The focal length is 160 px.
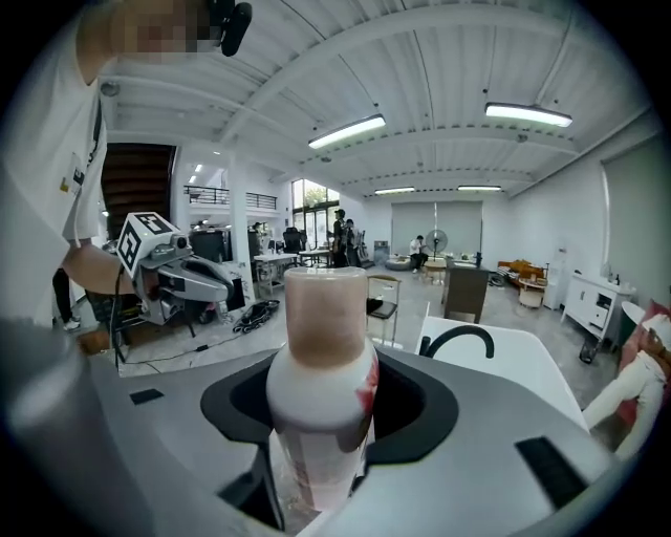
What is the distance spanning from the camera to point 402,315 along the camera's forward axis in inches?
84.62

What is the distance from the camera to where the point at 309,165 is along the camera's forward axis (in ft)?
10.192

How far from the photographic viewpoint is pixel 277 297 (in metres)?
2.936

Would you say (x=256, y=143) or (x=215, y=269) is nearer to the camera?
(x=215, y=269)

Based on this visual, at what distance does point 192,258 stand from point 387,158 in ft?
12.968

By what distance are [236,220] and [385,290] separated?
3.093m

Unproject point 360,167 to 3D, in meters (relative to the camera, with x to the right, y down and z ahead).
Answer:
(0.633, -2.512, 3.445)

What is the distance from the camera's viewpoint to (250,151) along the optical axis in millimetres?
2139

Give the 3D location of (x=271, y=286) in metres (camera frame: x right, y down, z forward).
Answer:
(-1.137, 0.309, 2.715)

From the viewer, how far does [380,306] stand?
147.0cm

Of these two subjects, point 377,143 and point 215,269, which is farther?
point 377,143

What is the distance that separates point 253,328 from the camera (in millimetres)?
1813

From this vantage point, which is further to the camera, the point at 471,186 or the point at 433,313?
the point at 471,186

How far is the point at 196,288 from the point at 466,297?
2300mm

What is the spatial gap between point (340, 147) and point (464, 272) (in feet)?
9.745

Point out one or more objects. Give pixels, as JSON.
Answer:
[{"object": "bottle", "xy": [320, 379]}, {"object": "bathtub", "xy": [524, 362]}]

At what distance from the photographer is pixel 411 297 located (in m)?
2.791

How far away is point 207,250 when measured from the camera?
2084 mm
